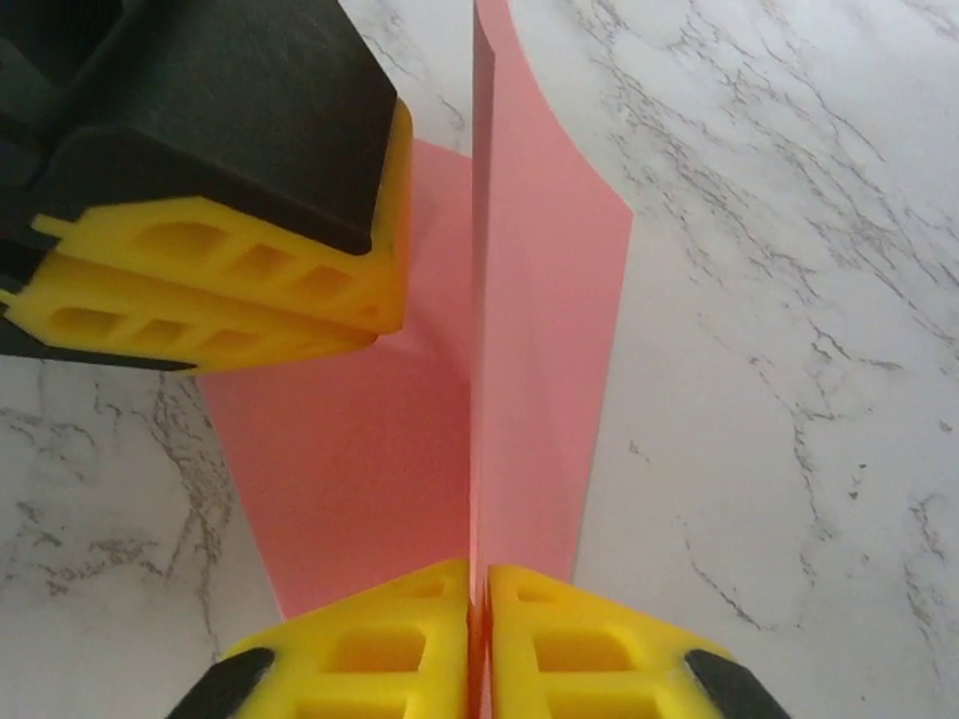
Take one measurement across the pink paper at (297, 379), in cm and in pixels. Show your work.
Physical size ≈ 6.2 cm
Opposite edges: (201, 379), (468, 379)
Apparent size = 468 - 201 = 267 px
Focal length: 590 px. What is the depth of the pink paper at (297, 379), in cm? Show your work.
Depth = focal length * physical size / apparent size = 590 * 6.2 / 267 = 13.7 cm
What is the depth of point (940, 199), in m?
0.232
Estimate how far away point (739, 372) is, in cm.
16.6
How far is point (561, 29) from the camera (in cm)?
24.7
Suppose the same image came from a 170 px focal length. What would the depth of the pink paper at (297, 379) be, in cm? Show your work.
Depth = focal length * physical size / apparent size = 170 * 6.2 / 267 = 3.9 cm
